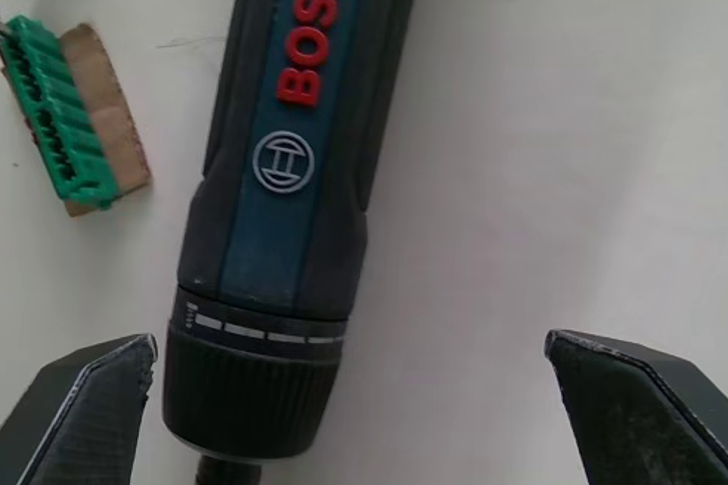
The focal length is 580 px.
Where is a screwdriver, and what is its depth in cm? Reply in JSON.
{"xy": [275, 232], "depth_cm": 11.3}
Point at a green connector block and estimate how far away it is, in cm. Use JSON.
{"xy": [39, 73], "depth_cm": 13.7}
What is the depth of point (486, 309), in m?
0.134
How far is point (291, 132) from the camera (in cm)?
11.1
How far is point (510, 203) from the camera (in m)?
0.130
